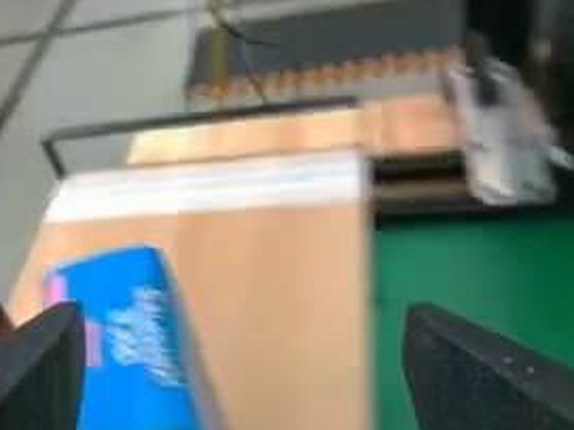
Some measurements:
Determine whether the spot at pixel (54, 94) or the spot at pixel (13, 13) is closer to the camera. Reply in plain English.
The spot at pixel (54, 94) sits closer.
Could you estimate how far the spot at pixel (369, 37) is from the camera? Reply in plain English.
239 cm or so.
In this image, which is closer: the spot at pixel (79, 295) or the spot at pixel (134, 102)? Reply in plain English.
Closer: the spot at pixel (79, 295)
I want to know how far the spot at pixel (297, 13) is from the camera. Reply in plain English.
It's about 258 cm away.
